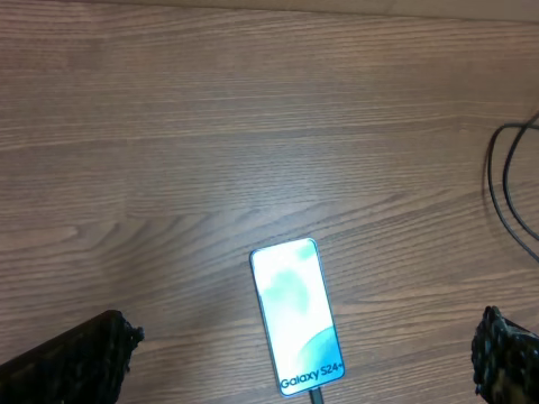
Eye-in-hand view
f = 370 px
> What is the remaining forward travel for the fingers to reach the smartphone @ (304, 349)? Tell me briefly.
Roughly 8.4 inches.
> Is the smartphone higher or lower than the gripper's aim point in the wrist camera, and by what distance? Answer in a sentence.
Moving 9.7 inches down aligns it.
